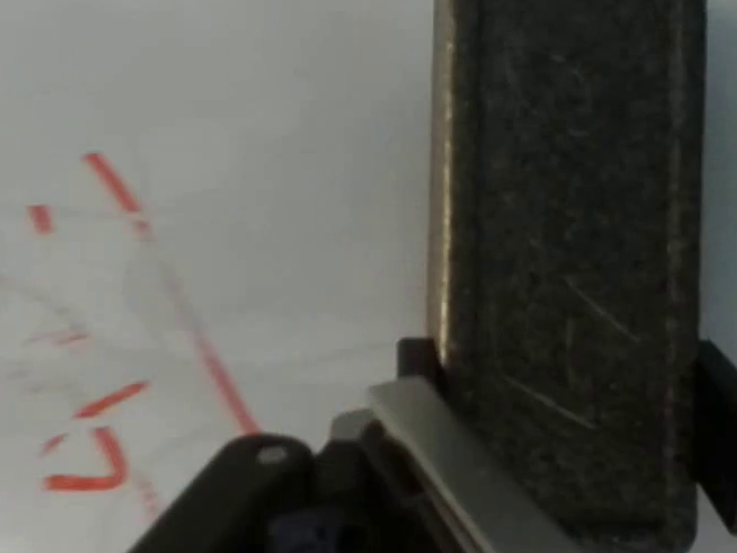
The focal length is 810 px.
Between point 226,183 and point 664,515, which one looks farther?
point 226,183

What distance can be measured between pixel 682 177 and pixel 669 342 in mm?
29

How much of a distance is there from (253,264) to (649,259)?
0.295 ft

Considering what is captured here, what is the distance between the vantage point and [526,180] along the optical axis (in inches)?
5.56

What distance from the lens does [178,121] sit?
0.191m

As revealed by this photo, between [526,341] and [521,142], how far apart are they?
0.035 metres

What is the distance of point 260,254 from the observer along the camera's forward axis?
0.621ft

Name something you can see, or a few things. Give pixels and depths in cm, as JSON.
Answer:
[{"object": "duster", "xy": [573, 148], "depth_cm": 14.1}]

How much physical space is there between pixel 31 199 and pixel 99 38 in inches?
1.58

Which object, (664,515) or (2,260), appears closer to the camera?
(664,515)

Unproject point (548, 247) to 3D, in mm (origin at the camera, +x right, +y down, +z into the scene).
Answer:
(32, -5, 141)

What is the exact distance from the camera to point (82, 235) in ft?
0.622

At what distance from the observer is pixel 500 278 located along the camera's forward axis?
141mm

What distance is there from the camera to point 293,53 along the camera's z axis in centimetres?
19.1

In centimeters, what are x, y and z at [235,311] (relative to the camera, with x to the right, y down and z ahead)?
(-3.0, 0.8, 18.9)

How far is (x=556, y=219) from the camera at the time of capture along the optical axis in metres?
0.141

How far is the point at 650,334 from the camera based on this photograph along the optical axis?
140 mm
